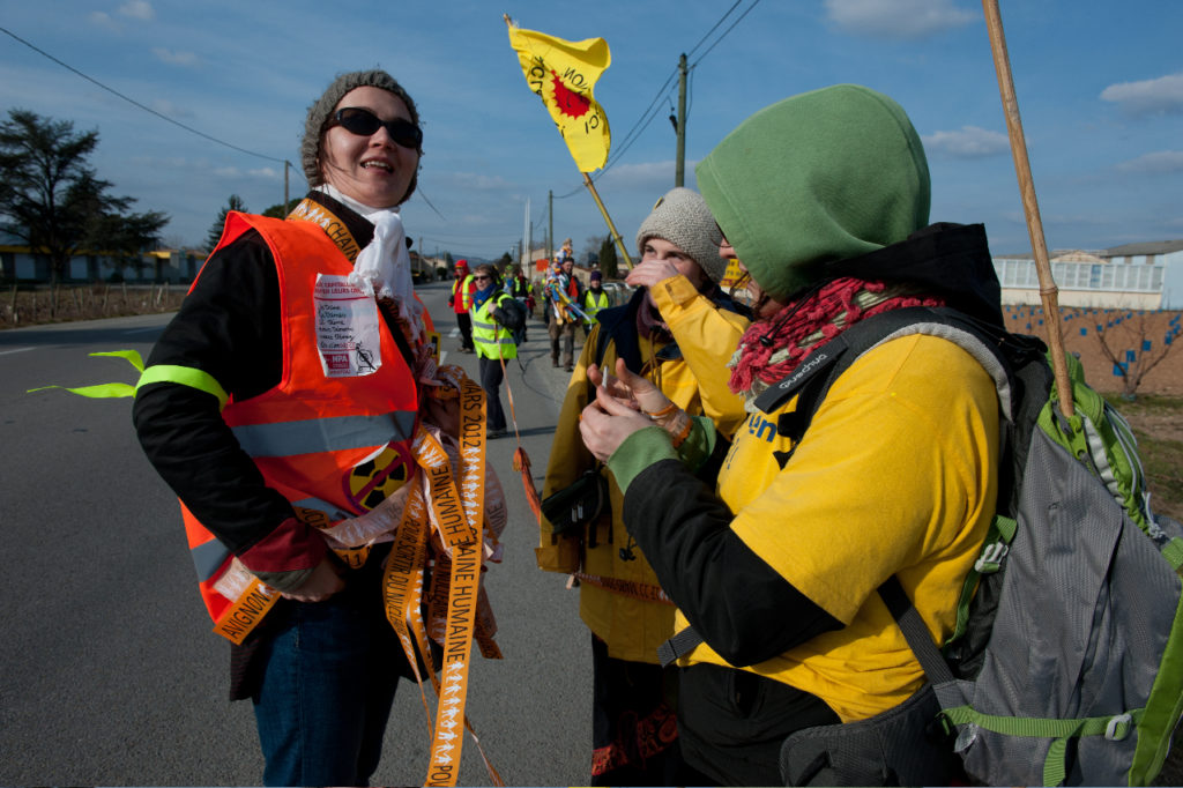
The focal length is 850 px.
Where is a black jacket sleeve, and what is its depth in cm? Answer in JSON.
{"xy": [194, 415], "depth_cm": 115.9}
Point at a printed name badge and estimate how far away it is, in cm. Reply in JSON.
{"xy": [346, 328], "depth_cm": 130.4}
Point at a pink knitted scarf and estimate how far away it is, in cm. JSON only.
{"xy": [806, 331], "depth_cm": 109.0}
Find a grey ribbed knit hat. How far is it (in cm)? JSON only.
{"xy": [328, 108], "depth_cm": 153.4}
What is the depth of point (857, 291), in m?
1.057
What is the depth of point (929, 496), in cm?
90.4
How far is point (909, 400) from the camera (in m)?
0.914
